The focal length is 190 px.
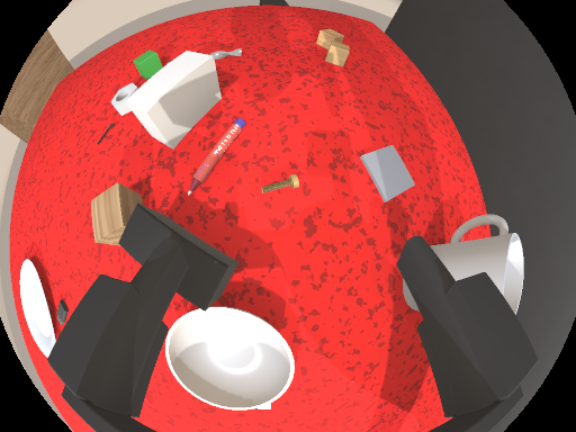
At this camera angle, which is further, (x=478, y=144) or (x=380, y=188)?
(x=478, y=144)

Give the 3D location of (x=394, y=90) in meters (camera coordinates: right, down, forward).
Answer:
(0.168, -0.198, 0.220)

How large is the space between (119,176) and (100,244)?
75mm

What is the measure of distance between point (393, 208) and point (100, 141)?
1.172 feet

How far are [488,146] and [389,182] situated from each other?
320mm

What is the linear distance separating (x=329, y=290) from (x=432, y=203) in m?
0.166

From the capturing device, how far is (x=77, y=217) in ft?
0.406

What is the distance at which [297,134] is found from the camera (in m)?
0.175

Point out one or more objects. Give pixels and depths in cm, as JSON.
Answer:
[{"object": "block", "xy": [200, 262], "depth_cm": 9.6}, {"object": "bolt", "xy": [279, 186], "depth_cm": 15.4}, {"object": "pen", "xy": [216, 154], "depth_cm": 15.1}, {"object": "bowl", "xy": [230, 358], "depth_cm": 12.3}, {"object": "tile", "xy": [387, 172], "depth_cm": 17.6}, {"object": "mug", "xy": [483, 259], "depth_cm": 7.8}]

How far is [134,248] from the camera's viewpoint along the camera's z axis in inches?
3.56

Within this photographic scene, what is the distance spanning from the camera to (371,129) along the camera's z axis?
0.191 metres

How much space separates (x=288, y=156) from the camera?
16.9cm

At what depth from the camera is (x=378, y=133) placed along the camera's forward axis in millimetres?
192

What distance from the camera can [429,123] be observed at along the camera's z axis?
0.218 m

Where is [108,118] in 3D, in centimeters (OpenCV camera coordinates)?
(-24.7, -13.4, 15.2)

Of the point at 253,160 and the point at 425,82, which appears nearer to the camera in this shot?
the point at 253,160

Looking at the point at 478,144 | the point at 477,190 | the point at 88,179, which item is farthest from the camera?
the point at 478,144

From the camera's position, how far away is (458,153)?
218 mm
